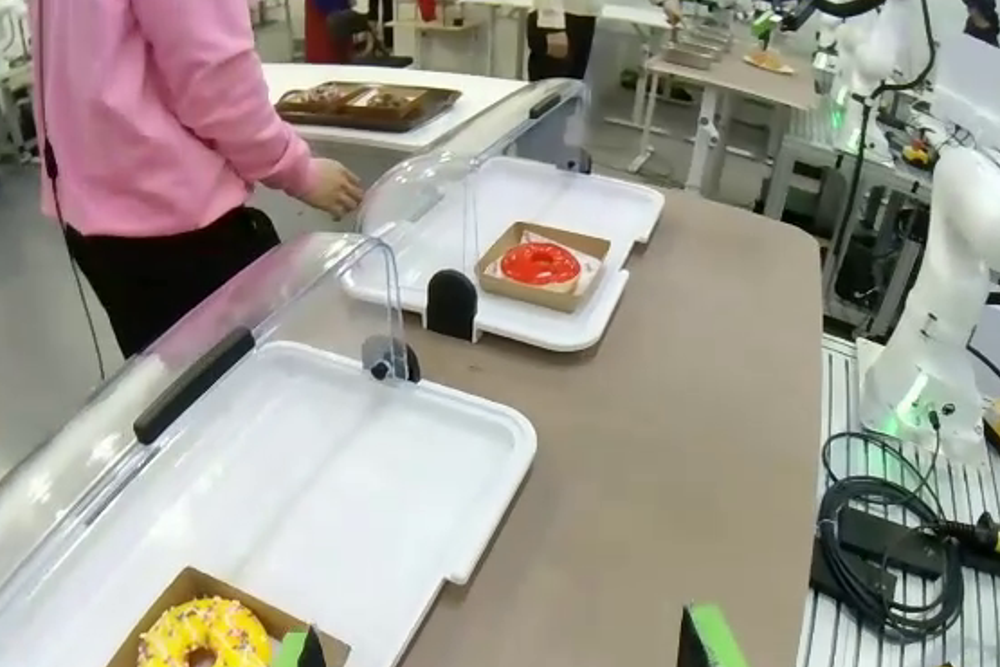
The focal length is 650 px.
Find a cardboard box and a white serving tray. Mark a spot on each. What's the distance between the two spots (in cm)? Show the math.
Cardboard box: at (595, 247), depth ≈ 79.6 cm
White serving tray: at (510, 190), depth ≈ 95.8 cm
Gap across the image ≈ 17.1 cm
Depth gap = 95.8 - 79.6 = 16.2 cm
Total distance = √(gap across the image² + depth gap²) = √(17.1² + 16.2²) = 23.6 cm
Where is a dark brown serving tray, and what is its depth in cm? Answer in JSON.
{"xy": [435, 100], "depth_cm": 129.3}
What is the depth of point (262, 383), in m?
0.623
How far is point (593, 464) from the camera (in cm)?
56.8
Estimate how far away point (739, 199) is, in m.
3.003
